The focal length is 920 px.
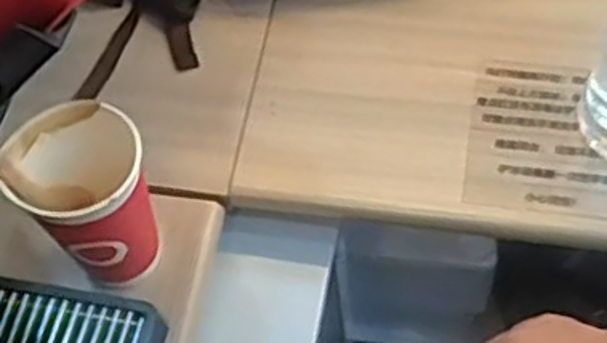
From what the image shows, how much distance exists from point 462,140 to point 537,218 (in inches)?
3.44

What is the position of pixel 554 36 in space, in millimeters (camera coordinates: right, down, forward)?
(211, -114, 765)

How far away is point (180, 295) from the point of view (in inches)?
26.60

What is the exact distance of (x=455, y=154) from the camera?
714mm

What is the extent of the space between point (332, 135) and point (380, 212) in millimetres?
76

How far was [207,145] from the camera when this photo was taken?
734mm

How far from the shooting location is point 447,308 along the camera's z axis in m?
1.25

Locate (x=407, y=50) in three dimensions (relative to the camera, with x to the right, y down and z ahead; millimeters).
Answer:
(88, -101, 773)

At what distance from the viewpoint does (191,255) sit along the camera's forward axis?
2.278 ft

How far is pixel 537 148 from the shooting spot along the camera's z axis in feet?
2.34

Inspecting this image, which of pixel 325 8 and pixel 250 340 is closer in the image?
pixel 250 340

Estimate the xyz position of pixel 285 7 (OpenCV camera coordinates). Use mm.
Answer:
(-15, -141, 799)

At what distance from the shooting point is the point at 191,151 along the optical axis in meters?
0.73

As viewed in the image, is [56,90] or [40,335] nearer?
[40,335]

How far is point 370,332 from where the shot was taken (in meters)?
1.37

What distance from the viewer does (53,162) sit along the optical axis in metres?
0.62

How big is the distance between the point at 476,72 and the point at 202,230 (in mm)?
257

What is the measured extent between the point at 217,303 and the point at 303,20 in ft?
0.84

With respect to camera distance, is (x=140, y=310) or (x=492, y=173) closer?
(x=140, y=310)

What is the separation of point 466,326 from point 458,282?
16.7 cm

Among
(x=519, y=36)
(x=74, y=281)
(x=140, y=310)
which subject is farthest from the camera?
(x=519, y=36)

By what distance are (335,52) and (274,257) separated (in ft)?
0.59

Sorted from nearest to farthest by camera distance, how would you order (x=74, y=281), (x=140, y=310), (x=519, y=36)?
(x=140, y=310) < (x=74, y=281) < (x=519, y=36)
